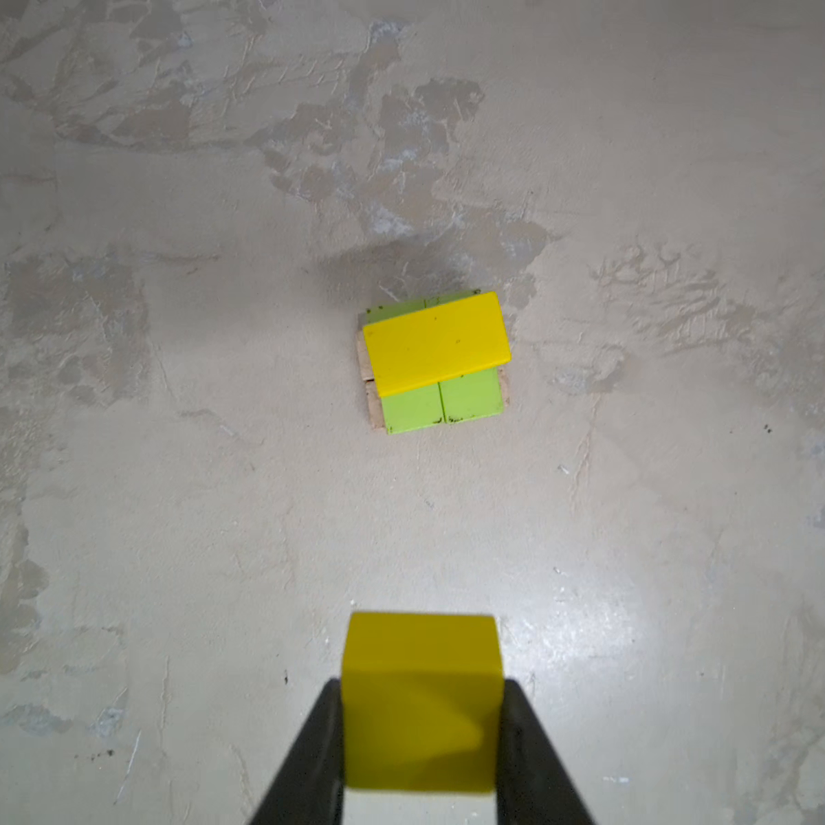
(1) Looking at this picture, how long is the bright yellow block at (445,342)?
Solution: 2.3 inches
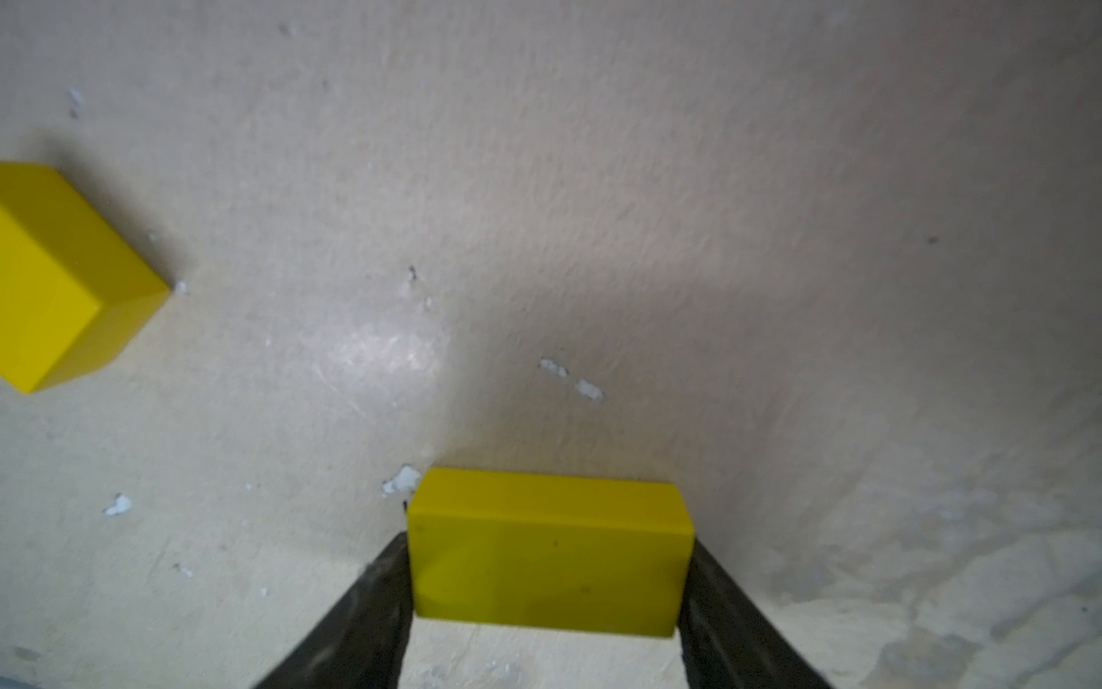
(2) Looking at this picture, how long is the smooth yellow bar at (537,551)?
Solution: 2.4 inches
